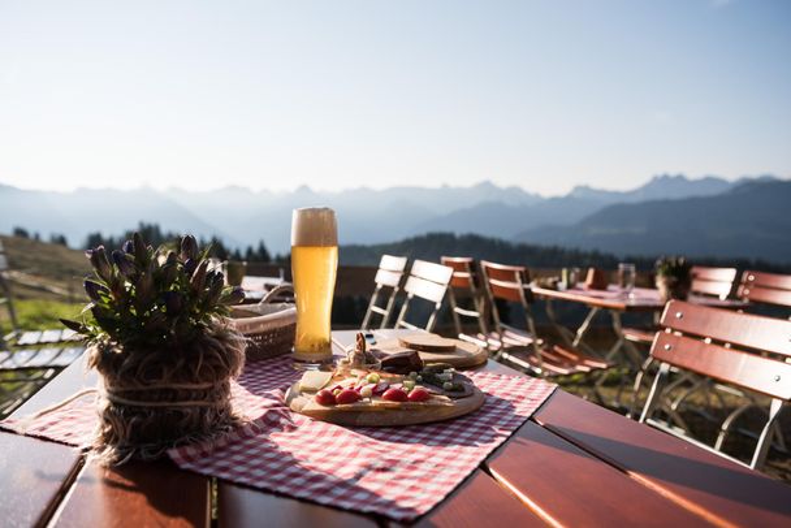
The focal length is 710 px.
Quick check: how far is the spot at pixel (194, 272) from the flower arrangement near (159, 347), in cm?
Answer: 8.3 centimetres
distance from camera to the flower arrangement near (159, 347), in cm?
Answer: 71.0 centimetres
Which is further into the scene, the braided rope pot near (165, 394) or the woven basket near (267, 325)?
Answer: the woven basket
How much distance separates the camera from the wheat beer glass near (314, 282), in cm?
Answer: 105.6 centimetres
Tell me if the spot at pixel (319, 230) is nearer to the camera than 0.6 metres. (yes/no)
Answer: no
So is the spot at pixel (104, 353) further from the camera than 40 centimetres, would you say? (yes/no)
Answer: yes
